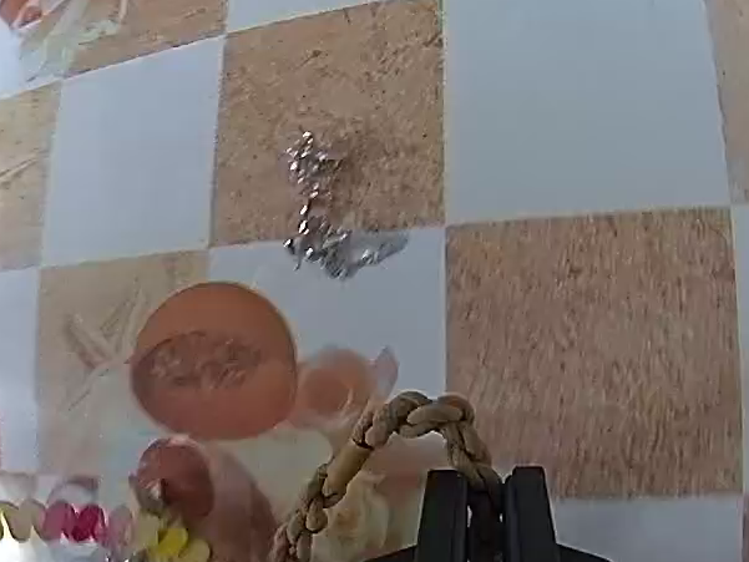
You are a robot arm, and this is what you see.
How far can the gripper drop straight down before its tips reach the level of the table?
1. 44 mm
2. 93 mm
1. 44 mm
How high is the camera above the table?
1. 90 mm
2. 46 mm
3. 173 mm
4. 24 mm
3. 173 mm
